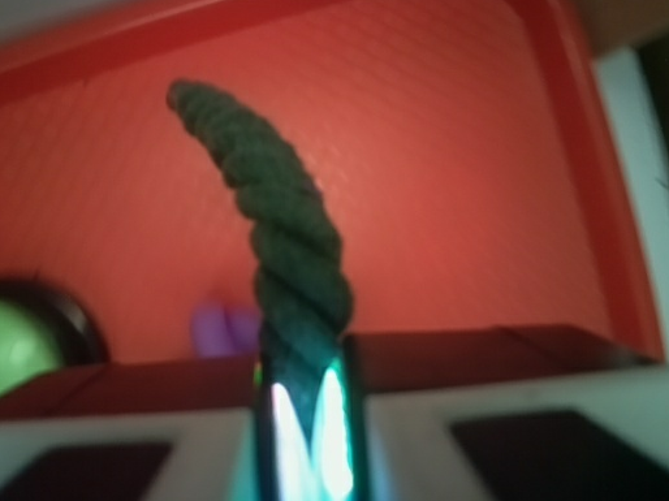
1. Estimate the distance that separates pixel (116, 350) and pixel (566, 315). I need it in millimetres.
221 millimetres.
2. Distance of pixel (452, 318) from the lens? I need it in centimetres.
21.3 centimetres.
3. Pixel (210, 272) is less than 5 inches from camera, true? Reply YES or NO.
NO.
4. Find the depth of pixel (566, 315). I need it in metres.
0.221 metres.
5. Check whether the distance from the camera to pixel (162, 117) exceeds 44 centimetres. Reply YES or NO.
NO.
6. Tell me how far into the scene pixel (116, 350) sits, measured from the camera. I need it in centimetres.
19.1 centimetres.
